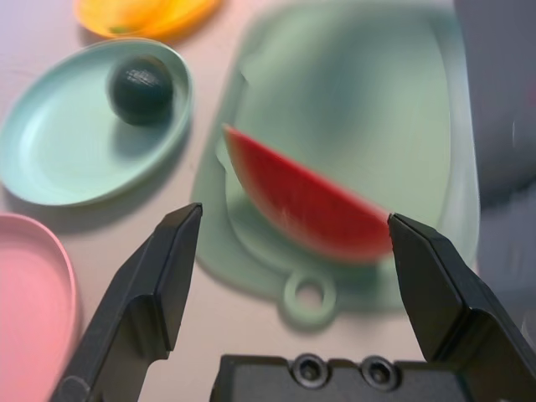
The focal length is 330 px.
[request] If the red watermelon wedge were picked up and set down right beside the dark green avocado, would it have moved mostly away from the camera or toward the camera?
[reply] away from the camera
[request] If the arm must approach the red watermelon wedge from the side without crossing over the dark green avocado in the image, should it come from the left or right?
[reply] right
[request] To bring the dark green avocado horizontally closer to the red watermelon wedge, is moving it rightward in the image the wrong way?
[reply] no
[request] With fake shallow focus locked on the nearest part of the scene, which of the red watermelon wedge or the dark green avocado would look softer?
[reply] the dark green avocado
